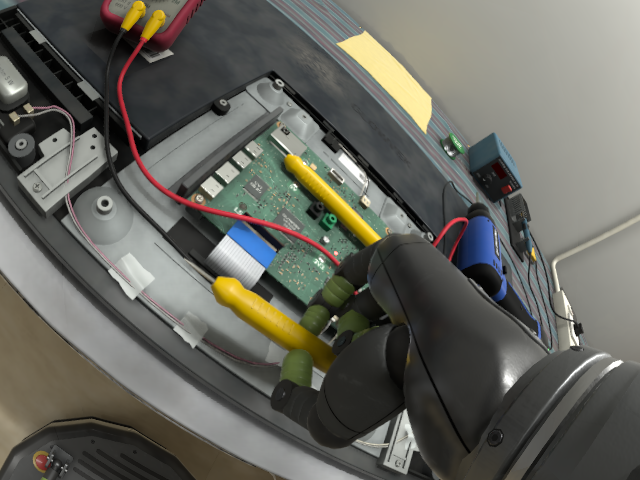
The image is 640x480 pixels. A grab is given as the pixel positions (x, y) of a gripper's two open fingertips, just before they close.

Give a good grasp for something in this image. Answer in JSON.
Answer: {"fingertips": [[270, 77], [273, 111]]}

